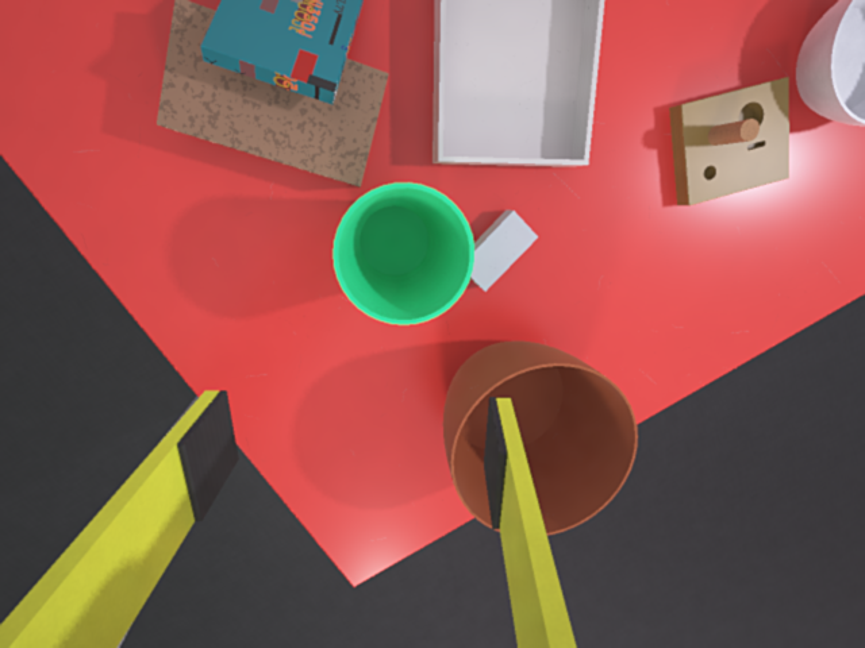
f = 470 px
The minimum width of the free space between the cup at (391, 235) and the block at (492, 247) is 2.1 centimetres.
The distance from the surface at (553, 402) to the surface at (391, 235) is 21.5 centimetres.
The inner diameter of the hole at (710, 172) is 1.2 centimetres.
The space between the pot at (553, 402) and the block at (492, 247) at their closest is 4.6 centimetres.
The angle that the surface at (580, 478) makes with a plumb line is 5 deg.
